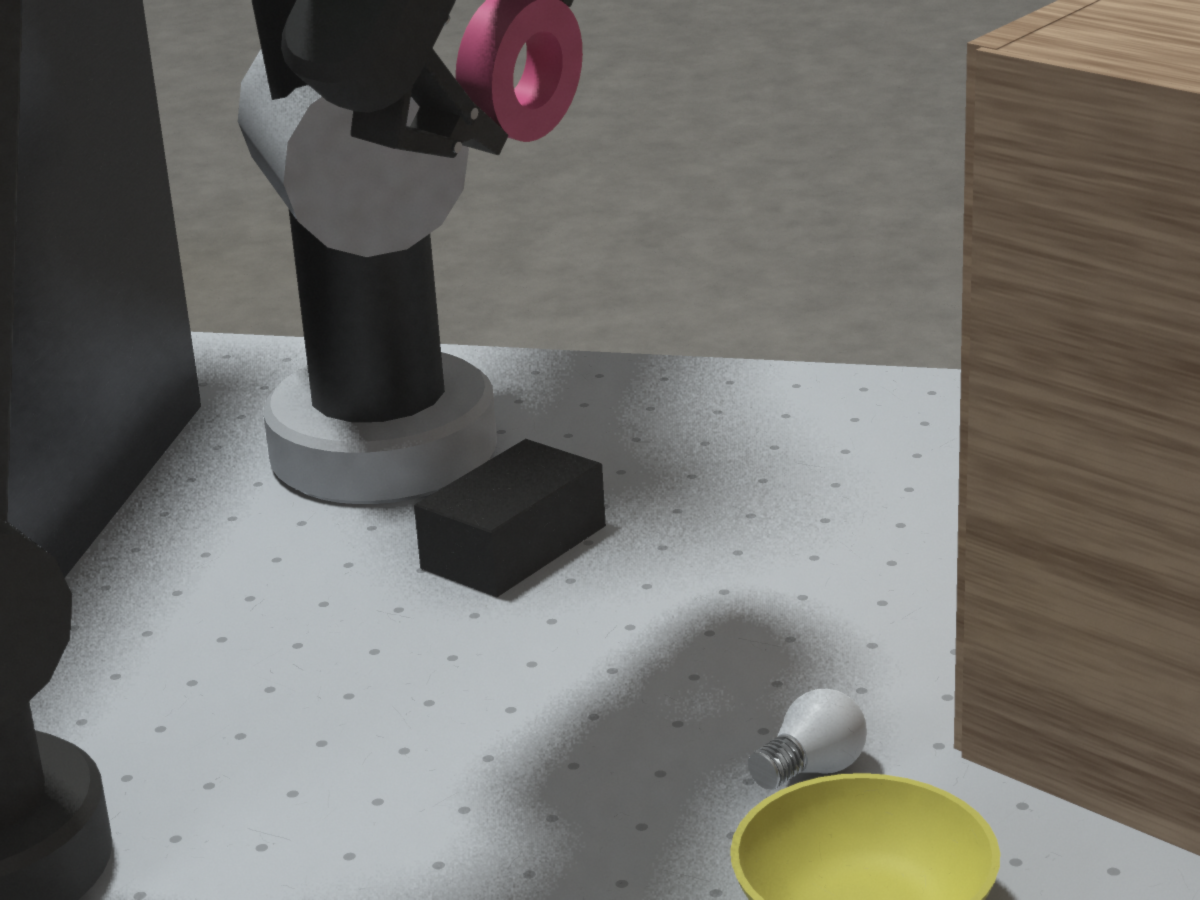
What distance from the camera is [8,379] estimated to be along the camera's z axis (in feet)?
2.747

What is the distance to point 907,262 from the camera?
3312mm

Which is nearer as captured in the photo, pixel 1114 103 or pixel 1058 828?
pixel 1114 103

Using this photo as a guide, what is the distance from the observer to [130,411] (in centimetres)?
119.4

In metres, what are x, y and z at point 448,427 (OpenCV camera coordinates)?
(-0.075, -0.011, 1.173)

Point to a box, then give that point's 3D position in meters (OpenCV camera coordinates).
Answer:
(510,516), at (-0.041, 0.030, 1.084)

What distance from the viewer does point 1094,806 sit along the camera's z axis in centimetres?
91.9

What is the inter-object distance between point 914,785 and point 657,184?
2.791 metres

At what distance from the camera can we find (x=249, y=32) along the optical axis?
4451 millimetres

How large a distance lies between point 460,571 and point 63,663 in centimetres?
18.4

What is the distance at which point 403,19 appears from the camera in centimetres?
86.0

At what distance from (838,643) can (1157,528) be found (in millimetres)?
221

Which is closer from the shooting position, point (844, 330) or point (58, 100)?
point (58, 100)

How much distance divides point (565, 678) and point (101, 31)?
1.283ft

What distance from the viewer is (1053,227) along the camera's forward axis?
32.62 inches

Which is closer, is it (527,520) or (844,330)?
(527,520)

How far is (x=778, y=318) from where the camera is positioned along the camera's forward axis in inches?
124.68

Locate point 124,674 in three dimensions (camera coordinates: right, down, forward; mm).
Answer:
(-210, 99, 1047)
